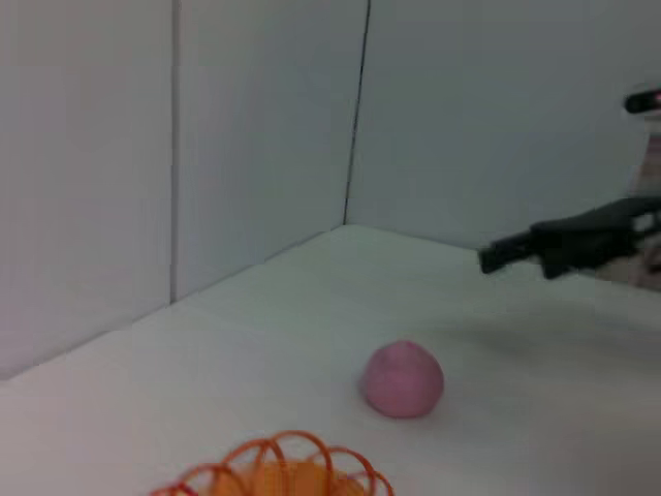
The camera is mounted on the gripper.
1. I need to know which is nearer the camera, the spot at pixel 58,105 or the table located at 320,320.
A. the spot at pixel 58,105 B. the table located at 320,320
A
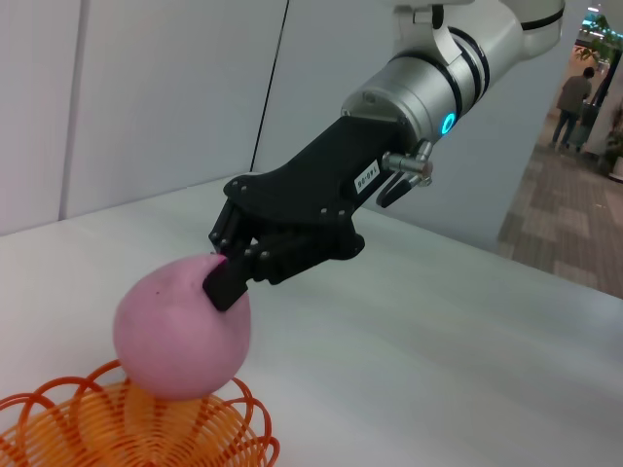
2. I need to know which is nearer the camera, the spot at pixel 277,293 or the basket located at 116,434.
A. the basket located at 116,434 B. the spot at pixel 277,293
A
